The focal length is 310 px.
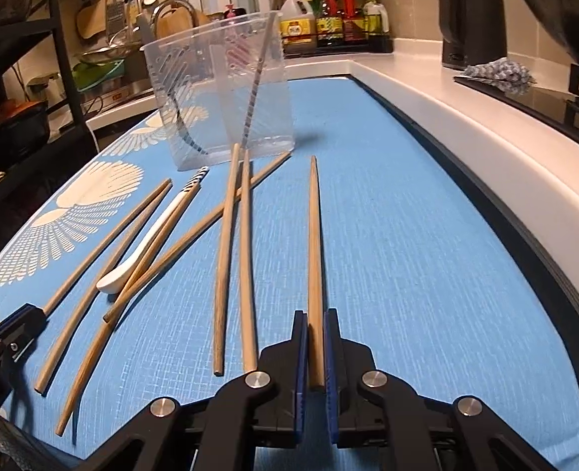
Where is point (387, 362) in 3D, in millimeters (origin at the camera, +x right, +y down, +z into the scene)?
(41, 54, 119)

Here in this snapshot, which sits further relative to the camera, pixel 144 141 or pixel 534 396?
pixel 144 141

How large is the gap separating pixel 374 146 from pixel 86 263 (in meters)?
0.300

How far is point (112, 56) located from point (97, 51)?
0.281 feet

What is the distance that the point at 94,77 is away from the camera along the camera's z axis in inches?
38.37

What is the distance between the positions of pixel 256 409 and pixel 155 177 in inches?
12.77

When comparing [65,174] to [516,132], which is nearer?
[516,132]

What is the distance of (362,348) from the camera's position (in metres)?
0.094

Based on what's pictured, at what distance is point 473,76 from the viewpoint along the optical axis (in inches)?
16.30

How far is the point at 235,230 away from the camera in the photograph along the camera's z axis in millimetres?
213

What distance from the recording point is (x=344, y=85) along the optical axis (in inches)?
24.72

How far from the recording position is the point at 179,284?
17.7 centimetres

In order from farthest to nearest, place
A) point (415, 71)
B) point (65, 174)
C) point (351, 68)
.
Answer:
point (65, 174) > point (351, 68) > point (415, 71)

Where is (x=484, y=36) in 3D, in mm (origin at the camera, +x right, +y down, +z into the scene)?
(373, -400, 421)

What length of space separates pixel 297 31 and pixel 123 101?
31.94 inches

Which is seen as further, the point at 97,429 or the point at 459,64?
the point at 459,64

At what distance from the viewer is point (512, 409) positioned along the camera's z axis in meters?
0.085

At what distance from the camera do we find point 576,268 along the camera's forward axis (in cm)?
10.0

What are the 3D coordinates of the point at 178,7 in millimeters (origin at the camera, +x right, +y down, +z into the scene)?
(-508, -993, 1010)

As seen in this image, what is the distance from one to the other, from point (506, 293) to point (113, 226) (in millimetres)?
314

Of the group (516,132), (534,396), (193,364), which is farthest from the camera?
(516,132)

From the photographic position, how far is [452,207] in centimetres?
20.3

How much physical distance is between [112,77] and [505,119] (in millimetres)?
1406
